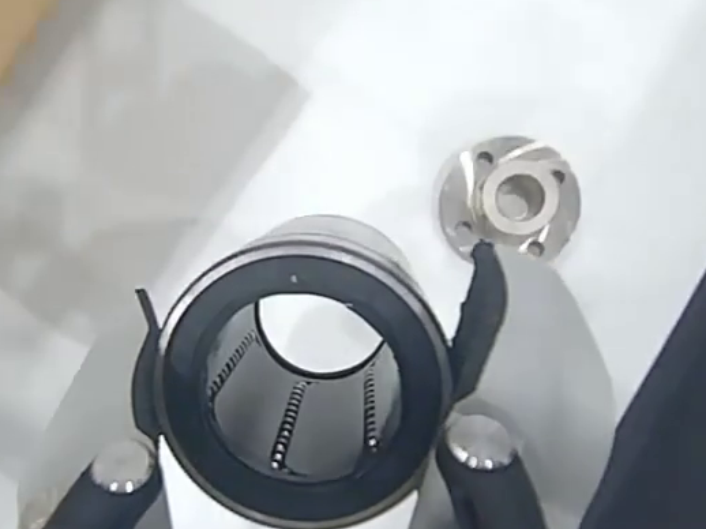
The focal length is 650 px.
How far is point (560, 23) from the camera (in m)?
0.277
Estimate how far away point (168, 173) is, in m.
0.301
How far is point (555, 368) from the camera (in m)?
0.088
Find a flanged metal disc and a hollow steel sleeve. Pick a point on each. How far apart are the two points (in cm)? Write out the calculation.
Flanged metal disc: at (511, 199), depth ≈ 26.0 cm
Hollow steel sleeve: at (288, 423), depth ≈ 12.0 cm
Offset in the image plane ≈ 11.4 cm
Depth offset = 26.0 - 12.0 = 14.0 cm
Distance = √(offset in the image plane² + depth offset²) = √(11.4² + 14.0²) = 18.1 cm
